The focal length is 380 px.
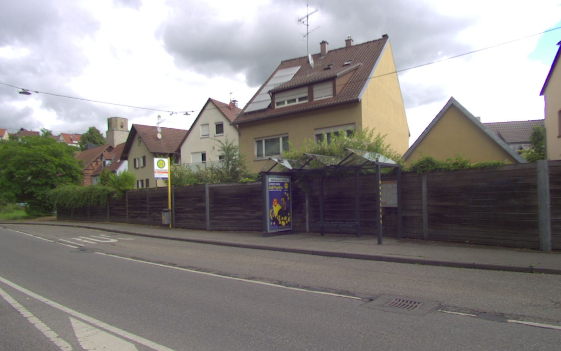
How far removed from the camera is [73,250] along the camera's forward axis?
1417 cm

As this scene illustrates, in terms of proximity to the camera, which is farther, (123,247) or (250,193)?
(250,193)

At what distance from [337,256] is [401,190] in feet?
11.1

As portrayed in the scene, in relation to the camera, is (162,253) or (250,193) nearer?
(162,253)

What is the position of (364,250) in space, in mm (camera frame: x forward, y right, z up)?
(9813, 2200, -1917)

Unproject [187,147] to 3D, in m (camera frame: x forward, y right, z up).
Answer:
(38.86, -9.46, 2.72)

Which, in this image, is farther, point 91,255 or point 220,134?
point 220,134

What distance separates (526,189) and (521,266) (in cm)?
251

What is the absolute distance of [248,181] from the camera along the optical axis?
15816mm

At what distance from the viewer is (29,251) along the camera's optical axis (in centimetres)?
1362

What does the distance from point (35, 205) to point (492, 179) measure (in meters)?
35.4

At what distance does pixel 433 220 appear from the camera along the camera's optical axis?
10.9 m

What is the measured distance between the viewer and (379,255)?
8981 millimetres

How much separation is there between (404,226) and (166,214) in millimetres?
12009

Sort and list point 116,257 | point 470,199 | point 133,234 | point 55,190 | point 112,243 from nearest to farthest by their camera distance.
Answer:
point 470,199 → point 116,257 → point 112,243 → point 133,234 → point 55,190

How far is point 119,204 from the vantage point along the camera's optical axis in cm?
2419

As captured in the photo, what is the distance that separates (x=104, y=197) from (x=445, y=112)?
21.4m

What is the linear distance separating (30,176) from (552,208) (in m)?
35.5

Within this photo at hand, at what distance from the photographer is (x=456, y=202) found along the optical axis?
407 inches

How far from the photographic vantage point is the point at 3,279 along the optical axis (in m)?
8.11

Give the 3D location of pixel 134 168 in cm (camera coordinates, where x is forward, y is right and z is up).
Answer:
(4544, -1741, 73)

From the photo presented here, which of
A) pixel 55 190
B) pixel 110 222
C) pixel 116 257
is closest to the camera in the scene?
pixel 116 257

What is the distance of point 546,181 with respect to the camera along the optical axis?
8634mm
